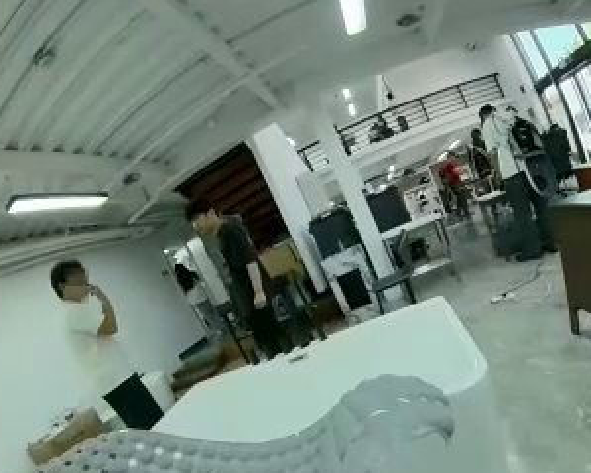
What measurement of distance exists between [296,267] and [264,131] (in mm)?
2020

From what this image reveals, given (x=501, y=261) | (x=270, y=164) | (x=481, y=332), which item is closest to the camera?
(x=481, y=332)

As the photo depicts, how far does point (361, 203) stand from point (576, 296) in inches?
102.44

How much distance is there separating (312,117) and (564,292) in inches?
126.95

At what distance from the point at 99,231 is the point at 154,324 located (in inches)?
63.56

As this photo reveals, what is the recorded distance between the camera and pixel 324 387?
86.8 centimetres

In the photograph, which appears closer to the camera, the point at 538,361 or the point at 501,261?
the point at 538,361

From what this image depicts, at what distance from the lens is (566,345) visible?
1128 mm

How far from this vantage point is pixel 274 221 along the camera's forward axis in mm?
4958

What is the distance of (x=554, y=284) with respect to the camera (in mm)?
1869

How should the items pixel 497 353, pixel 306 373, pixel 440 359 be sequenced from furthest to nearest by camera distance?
pixel 497 353
pixel 306 373
pixel 440 359

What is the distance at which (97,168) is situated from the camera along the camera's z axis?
3093 millimetres

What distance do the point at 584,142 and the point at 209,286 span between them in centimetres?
648.0

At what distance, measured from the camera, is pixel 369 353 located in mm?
964

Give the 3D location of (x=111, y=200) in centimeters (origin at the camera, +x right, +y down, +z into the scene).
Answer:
(-236.1, -57.4, 377.1)

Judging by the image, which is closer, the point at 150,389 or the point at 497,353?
the point at 497,353

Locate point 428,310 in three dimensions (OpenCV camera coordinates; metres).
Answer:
(0.539, 0.280, 1.104)

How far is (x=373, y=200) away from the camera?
3.74 meters

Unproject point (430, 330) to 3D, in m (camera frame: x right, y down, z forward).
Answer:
(0.464, 0.304, 0.916)

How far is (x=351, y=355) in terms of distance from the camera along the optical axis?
1.02 meters

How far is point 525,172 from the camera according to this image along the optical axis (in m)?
2.48

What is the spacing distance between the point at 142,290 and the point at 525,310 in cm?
502.9
